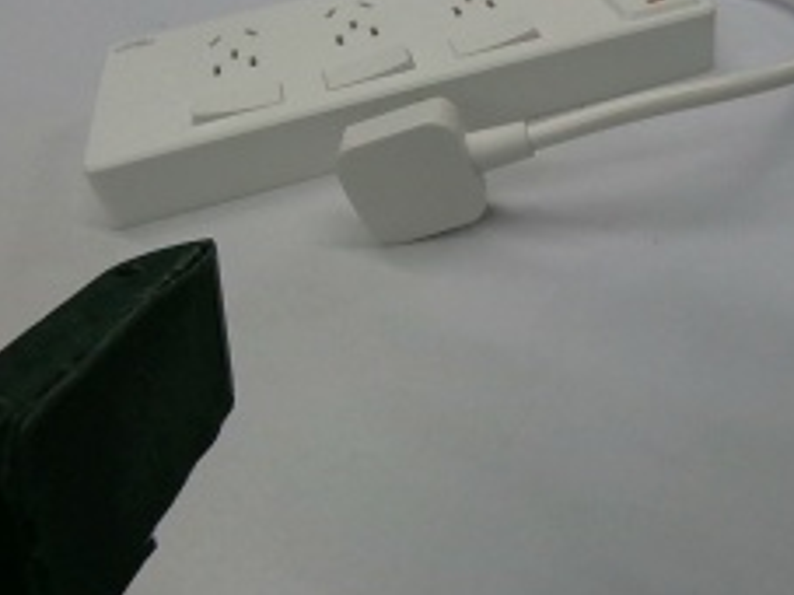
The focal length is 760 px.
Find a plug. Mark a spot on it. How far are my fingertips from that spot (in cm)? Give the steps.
Where the fingertips would meet: at (569, 261), depth ≈ 11.2 cm
Plug: at (410, 162), depth ≈ 20.7 cm
Forward = object depth - fingertip depth = 20.7 - 11.2 = 9.5 cm
Right of the fingertips ≈ -3.6 cm
Down from the fingertips ≈ -2.1 cm
Total distance = sqrt(forward^2 + right^2 + down^2) = sqrt(9.5^2 + (-3.6)^2 + (-2.1)^2) = 10.4 cm
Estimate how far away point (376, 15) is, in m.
0.284
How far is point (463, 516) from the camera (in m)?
0.159
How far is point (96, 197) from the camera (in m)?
0.235
